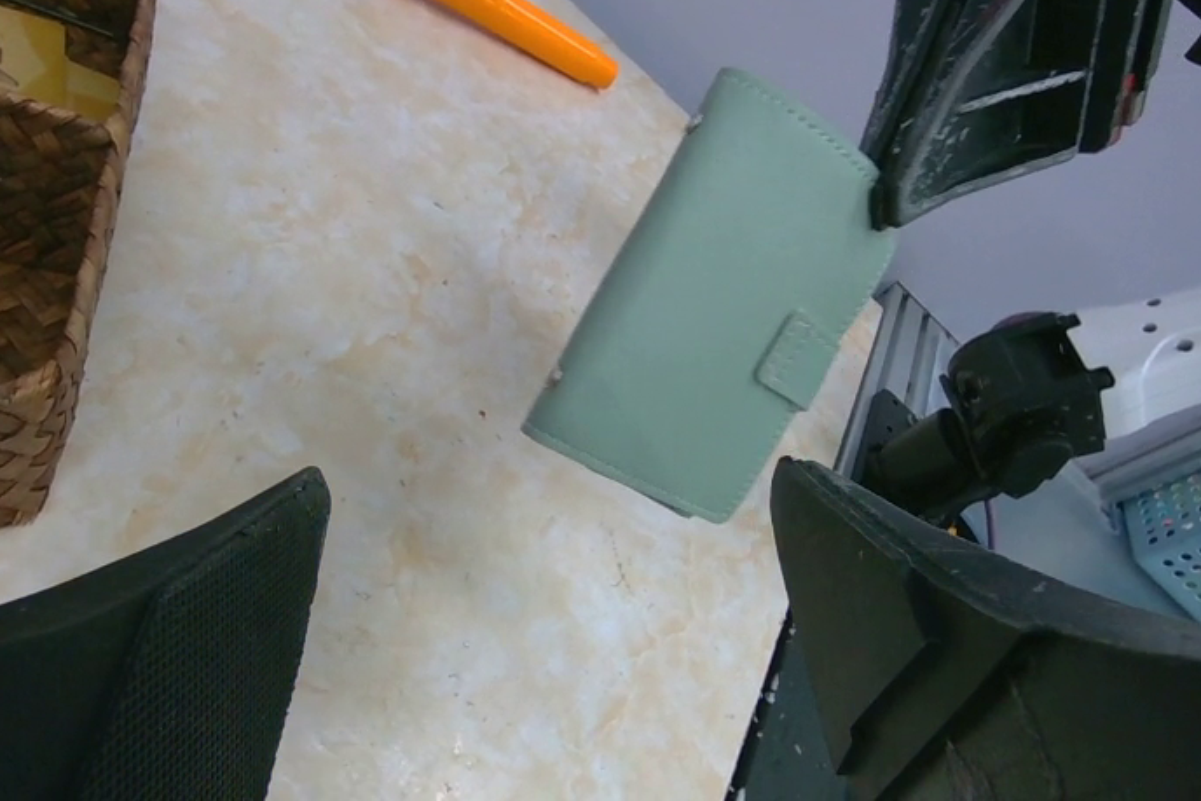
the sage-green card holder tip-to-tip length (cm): 10.4
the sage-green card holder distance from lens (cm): 19.3
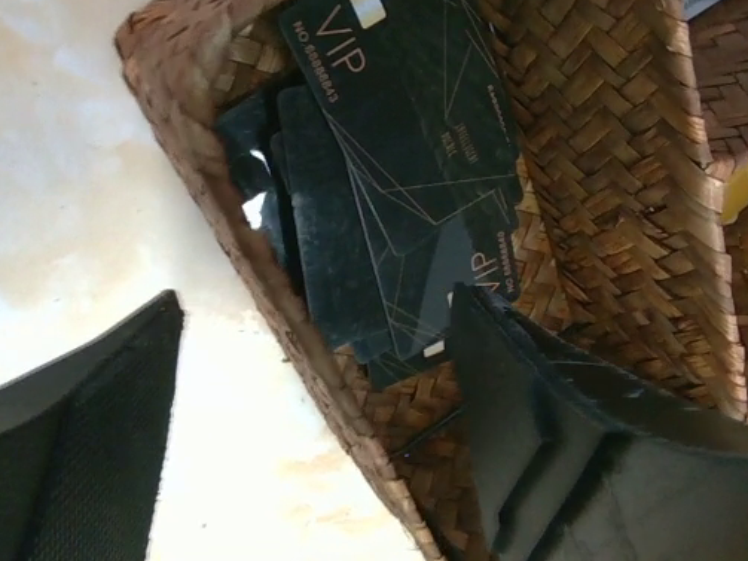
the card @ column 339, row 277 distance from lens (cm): 20.7
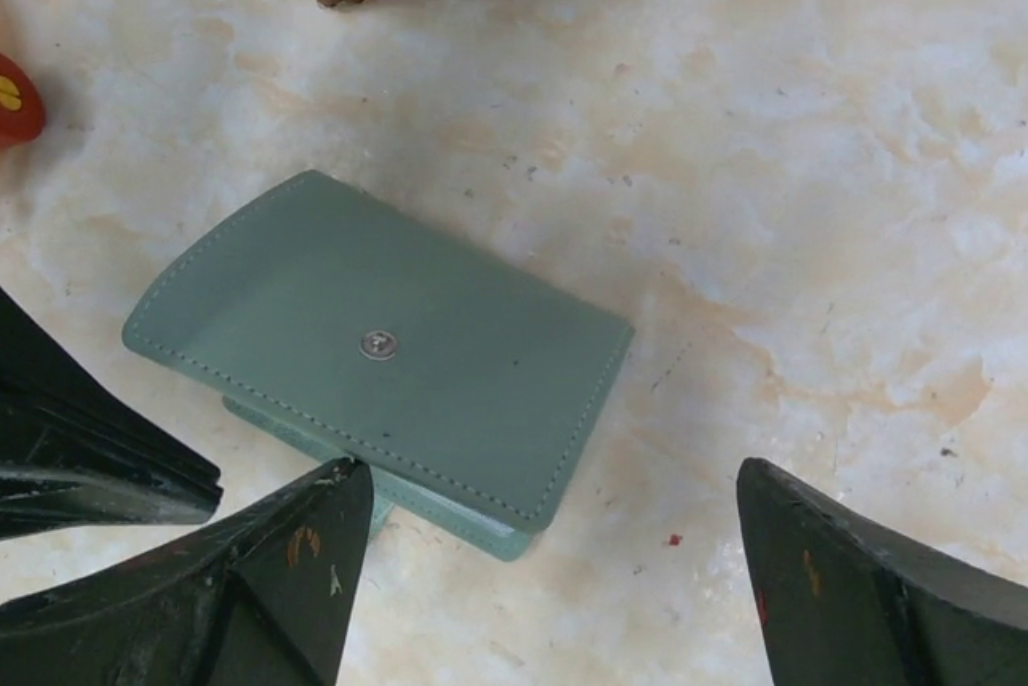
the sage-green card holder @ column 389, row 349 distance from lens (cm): 15.9
